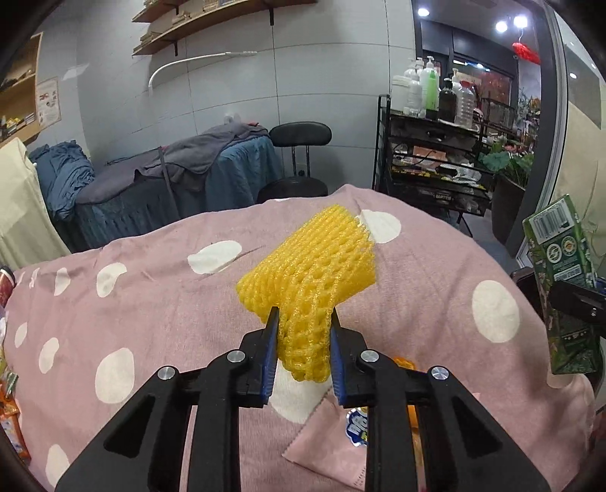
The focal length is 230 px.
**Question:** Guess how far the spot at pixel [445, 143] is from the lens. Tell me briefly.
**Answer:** Roughly 0.603 meters from the viewpoint.

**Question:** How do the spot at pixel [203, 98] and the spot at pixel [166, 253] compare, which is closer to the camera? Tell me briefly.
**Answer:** The spot at pixel [166, 253], it seems.

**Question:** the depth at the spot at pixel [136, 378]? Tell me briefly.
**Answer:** Somewhere near 0.154 meters.

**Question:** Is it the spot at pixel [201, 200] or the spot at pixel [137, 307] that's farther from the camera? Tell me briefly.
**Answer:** the spot at pixel [201, 200]

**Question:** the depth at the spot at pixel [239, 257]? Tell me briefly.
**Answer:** Close to 0.262 meters.

